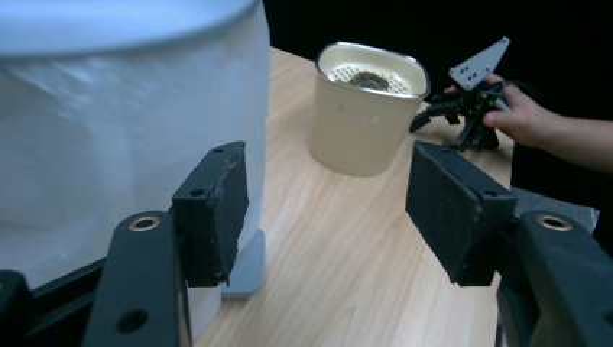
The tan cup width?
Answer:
About 4.7 inches across.
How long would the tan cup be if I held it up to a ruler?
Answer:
It comes to about 7.4 inches.
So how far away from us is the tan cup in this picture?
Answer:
Approximately 14.8 inches.
